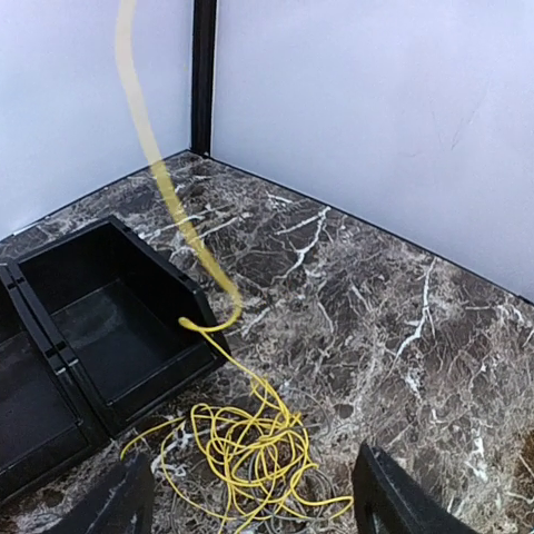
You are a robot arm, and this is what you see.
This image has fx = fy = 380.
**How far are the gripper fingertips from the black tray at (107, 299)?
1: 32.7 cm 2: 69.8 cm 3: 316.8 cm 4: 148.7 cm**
1

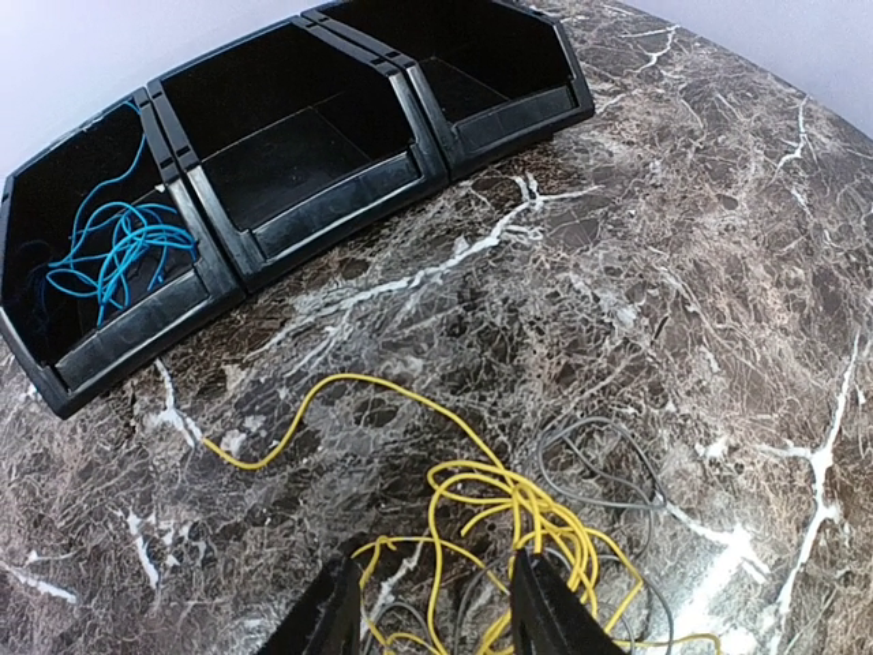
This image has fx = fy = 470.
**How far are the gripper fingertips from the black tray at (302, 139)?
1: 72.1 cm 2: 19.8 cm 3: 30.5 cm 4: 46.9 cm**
3

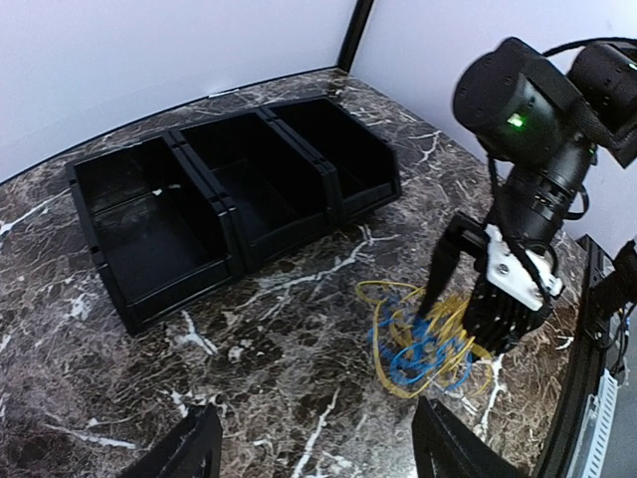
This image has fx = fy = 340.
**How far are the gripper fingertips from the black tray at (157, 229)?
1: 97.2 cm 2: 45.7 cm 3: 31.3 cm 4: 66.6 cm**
3

